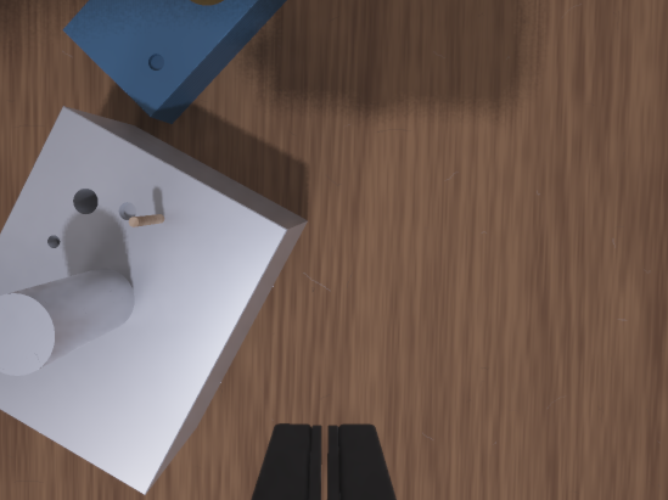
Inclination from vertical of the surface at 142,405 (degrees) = 90 deg
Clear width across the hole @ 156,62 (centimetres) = 1 centimeter
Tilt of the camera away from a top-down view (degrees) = 8 deg
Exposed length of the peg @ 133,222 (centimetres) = 3 centimeters
